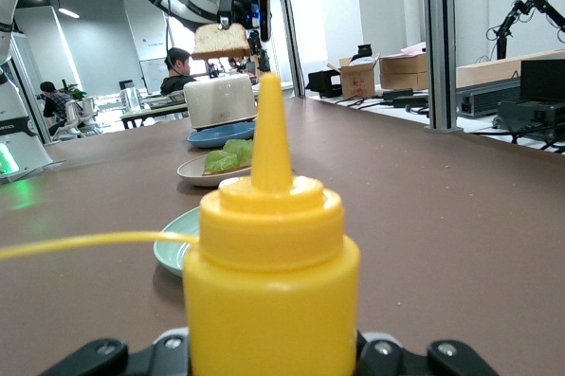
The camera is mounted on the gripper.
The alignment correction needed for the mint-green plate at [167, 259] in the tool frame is 12.3 cm to the left and 4.0 cm down.
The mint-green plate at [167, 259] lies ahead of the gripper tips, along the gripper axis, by 19.1 cm.
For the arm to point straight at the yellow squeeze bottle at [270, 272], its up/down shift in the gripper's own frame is 4.6 cm up.
